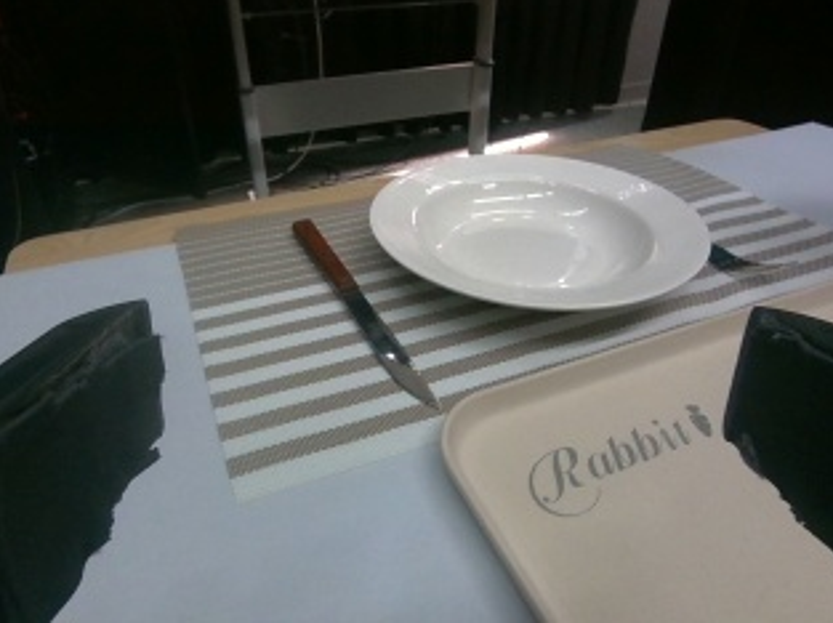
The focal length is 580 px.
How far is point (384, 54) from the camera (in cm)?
211.3
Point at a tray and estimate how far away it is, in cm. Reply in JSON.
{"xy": [640, 531], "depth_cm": 22.5}
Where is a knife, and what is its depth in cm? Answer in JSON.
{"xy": [389, 352], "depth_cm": 31.7}
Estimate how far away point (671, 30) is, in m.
1.378
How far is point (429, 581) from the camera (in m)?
0.213
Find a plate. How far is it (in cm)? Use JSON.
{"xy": [536, 230], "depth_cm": 41.9}
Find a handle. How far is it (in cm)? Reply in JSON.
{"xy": [307, 235], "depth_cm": 41.2}
